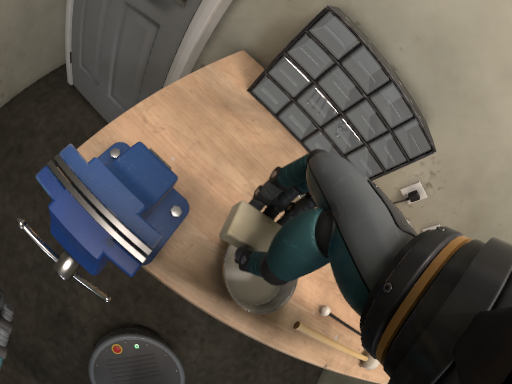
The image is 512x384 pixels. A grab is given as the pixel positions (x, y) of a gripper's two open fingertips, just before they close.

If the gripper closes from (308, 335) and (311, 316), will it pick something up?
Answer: No

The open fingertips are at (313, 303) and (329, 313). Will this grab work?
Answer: Yes

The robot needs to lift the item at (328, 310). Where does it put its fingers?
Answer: [[320, 319], [322, 301]]

